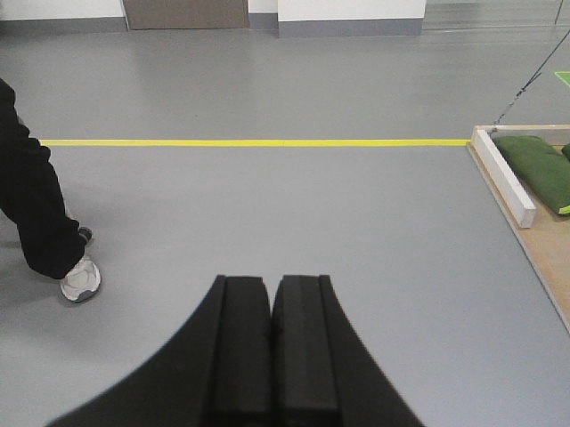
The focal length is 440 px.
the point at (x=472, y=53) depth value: 263 centimetres.
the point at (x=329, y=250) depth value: 136 centimetres.
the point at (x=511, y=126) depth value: 174 centimetres.
